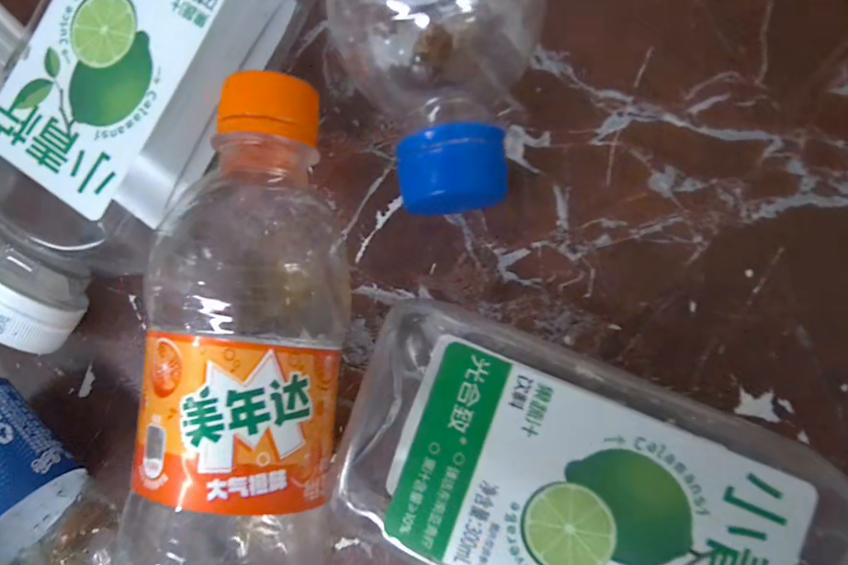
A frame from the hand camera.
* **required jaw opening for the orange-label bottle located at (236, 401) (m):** 0.05
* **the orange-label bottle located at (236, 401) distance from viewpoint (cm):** 16
